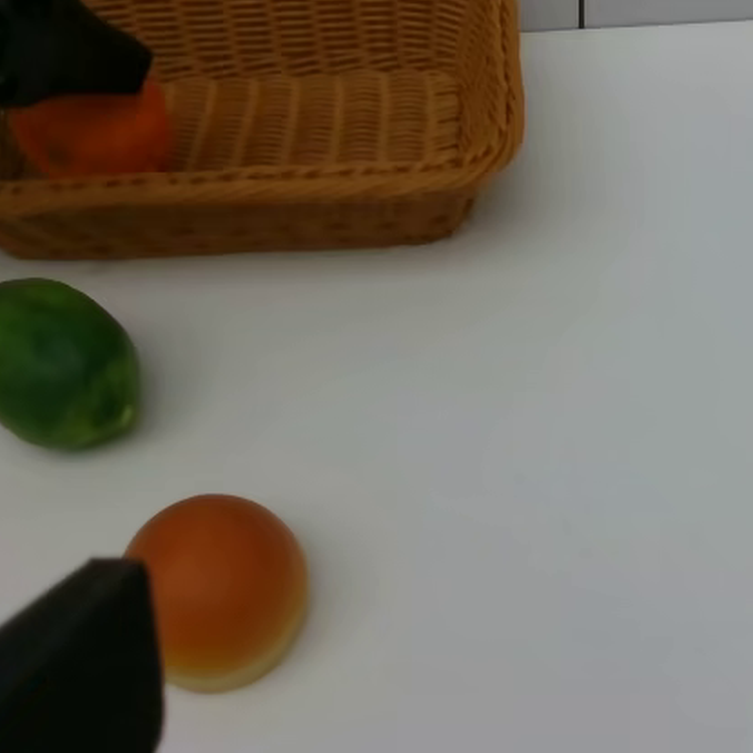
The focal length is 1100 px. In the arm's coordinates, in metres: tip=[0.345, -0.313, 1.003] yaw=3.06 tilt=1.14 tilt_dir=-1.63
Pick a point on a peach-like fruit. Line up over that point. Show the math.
Peach-like fruit: pixel (218, 588)
Spot straight below the gripper: below the picture
Error right in the picture ≈ -0.105 m
Error up in the picture ≈ 0.131 m
Picture right, in the arm's axes = (cos(yaw), sin(yaw)) = (cos(3.06), sin(3.06)) = (-0.997, 0.082)
Picture up, in the arm's axes = (-sin(yaw), cos(yaw)) = (-0.082, -0.997)
Move = error right × picture right + error up × picture up = -0.105 × (-0.997, 0.082) + 0.131 × (-0.082, -0.997) = (0.094, -0.139) m
Target = tip + move = (0.345, -0.313) + (0.094, -0.139) = (0.439, -0.452) m
Length of the move = √(0.094² + (-0.139)²) = 0.168 m
Lined up before moving (within 0.02 m)? 0.168 ≥ 0.02, so no
